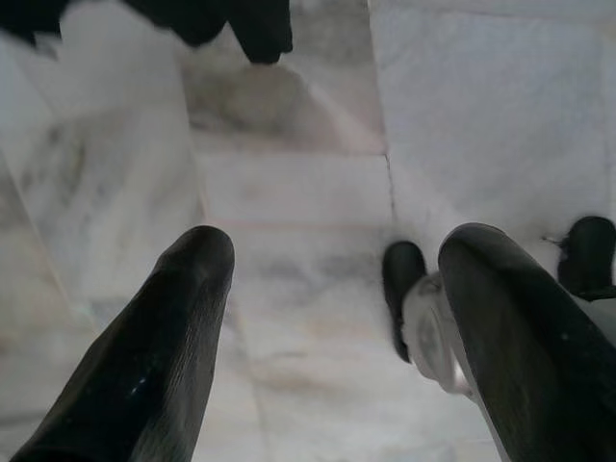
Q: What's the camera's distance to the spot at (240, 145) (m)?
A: In camera coordinates, the spot at (240, 145) has a depth of 0.63 m.
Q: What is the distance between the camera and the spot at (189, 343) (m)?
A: By my estimate, the spot at (189, 343) is 0.07 m from the camera.
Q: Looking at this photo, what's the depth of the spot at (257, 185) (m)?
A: In camera coordinates, the spot at (257, 185) has a depth of 0.63 m.
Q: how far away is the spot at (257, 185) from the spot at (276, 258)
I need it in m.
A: Taking depth into account, the spot at (276, 258) and the spot at (257, 185) are 0.12 m apart.
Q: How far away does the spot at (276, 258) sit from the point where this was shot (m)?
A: The spot at (276, 258) has a depth from the camera of 0.64 m.
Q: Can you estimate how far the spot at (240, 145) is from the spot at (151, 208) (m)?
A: The segment joining the spot at (151, 208) and the spot at (240, 145) has a length of 0.18 m.
